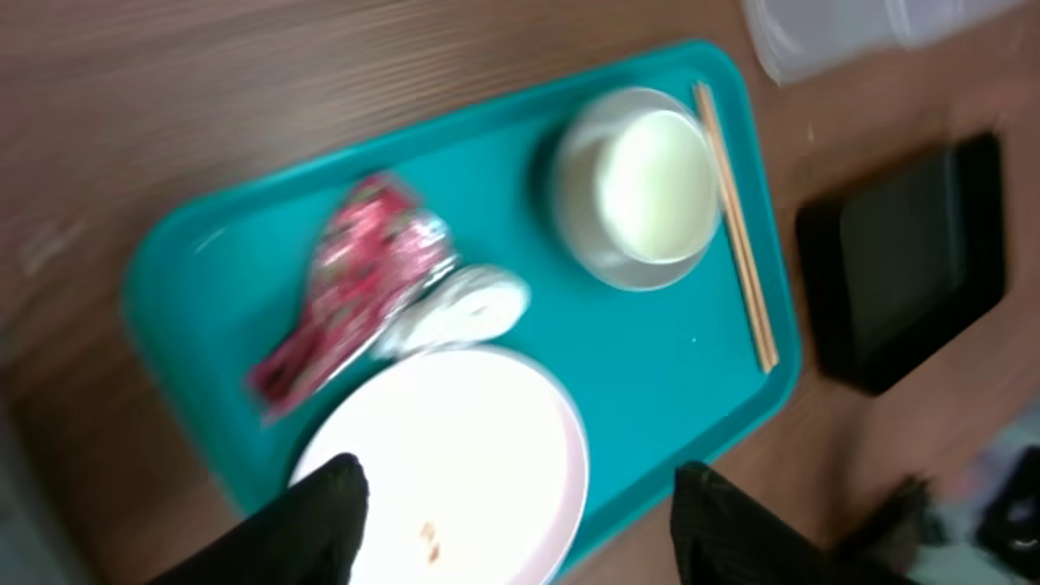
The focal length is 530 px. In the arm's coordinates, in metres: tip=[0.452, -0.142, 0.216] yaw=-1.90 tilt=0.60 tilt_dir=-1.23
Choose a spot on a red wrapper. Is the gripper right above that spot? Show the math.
Red wrapper: pixel (351, 285)
Going straight down, the gripper lands at: (336, 325)
Gap right in the picture ≈ 0.008 m
Gap up in the picture ≈ 0.020 m
Picture right, in the arm's axes = (cos(yaw), sin(yaw)) = (cos(-1.90), sin(-1.90)) = (-0.323, -0.946)
Picture up, in the arm's axes = (-sin(yaw), cos(yaw)) = (0.946, -0.323)
Move = gap right × picture right + gap up × picture up = 0.008 × (-0.323, -0.946) + 0.020 × (0.946, -0.323) = (0.016, -0.014) m
New position = tip + move = (0.452, -0.142) + (0.016, -0.014) = (0.468, -0.156) m
Length of the move = √(0.016² + (-0.014)²) = 0.021 m
Lined up (within 0.02 m)? 0.021 ≥ 0.02, so no
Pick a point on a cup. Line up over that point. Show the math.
Cup: pixel (660, 184)
Going straight down, the gripper lands at: (336, 325)
Gap right in the picture ≈ 0.150 m
Gap up in the picture ≈ 0.074 m
Picture right, in the arm's axes = (cos(yaw), sin(yaw)) = (cos(-1.90), sin(-1.90)) = (-0.323, -0.946)
Picture up, in the arm's axes = (-sin(yaw), cos(yaw)) = (0.946, -0.323)
Move = gap right × picture right + gap up × picture up = 0.150 × (-0.323, -0.946) + 0.074 × (0.946, -0.323) = (0.022, -0.166) m
New position = tip + move = (0.452, -0.142) + (0.022, -0.166) = (0.474, -0.308) m
Length of the move = √(0.022² + (-0.166)²) = 0.167 m
Lined up before moving (within 0.02 m)? 0.167 ≥ 0.02, so no
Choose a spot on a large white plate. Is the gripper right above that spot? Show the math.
Large white plate: pixel (455, 455)
Going straight down, the gripper lands at: (336, 325)
Gap right in the picture ≈ 0.070 m
Gap up in the picture ≈ -0.087 m
Picture right, in the arm's axes = (cos(yaw), sin(yaw)) = (cos(-1.90), sin(-1.90)) = (-0.323, -0.946)
Picture up, in the arm's axes = (-sin(yaw), cos(yaw)) = (0.946, -0.323)
Move = gap right × picture right + gap up × picture up = 0.070 × (-0.323, -0.946) + (-0.087) × (0.946, -0.323) = (-0.105, -0.038) m
New position = tip + move = (0.452, -0.142) + (-0.105, -0.038) = (0.347, -0.180) m
Length of the move = √((-0.105)² + (-0.038)²) = 0.112 m
Lined up (within 0.02 m)? 0.112 ≥ 0.02, so no
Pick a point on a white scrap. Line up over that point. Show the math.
White scrap: pixel (463, 309)
Going straight down, the gripper lands at: (336, 325)
Gap right in the picture ≈ 0.063 m
Gap up in the picture ≈ 0.007 m
Picture right, in the arm's axes = (cos(yaw), sin(yaw)) = (cos(-1.90), sin(-1.90)) = (-0.323, -0.946)
Picture up, in the arm's axes = (-sin(yaw), cos(yaw)) = (0.946, -0.323)
Move = gap right × picture right + gap up × picture up = 0.063 × (-0.323, -0.946) + 0.007 × (0.946, -0.323) = (-0.014, -0.062) m
New position = tip + move = (0.452, -0.142) + (-0.014, -0.062) = (0.438, -0.204) m
Length of the move = √((-0.014)² + (-0.062)²) = 0.064 m
Lined up before moving (within 0.02 m)? 0.064 ≥ 0.02, so no
